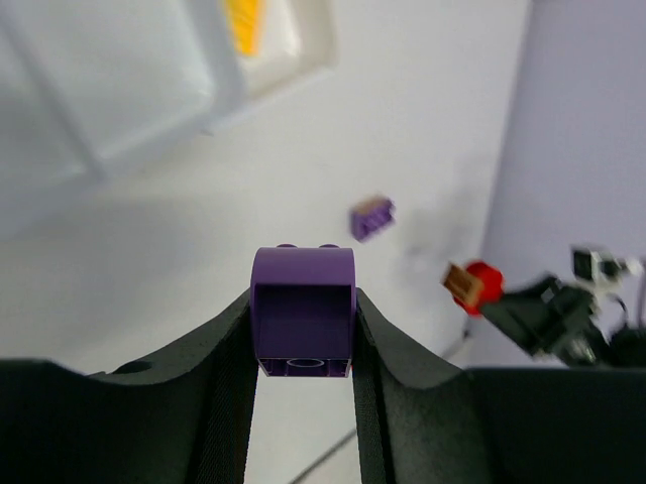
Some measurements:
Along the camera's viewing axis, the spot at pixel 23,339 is 21.9 centimeters out.
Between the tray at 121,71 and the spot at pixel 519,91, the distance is 79.0 centimeters.
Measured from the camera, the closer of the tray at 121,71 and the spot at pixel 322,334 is the spot at pixel 322,334.
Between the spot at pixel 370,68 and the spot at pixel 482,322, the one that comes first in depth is the spot at pixel 370,68.
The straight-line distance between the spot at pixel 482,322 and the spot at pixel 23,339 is 88.6 centimeters.
